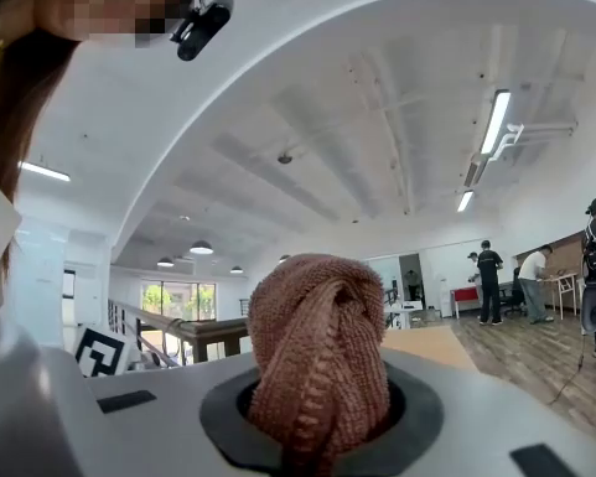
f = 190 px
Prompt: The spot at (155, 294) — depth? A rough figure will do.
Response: 705 cm

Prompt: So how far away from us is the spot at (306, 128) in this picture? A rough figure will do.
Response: 291 cm

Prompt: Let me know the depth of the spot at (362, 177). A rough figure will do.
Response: 420 cm

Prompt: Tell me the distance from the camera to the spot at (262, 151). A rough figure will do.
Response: 356 cm

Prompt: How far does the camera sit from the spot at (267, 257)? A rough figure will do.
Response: 857 cm

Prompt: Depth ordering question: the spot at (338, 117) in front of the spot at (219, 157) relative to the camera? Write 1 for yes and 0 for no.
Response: 1

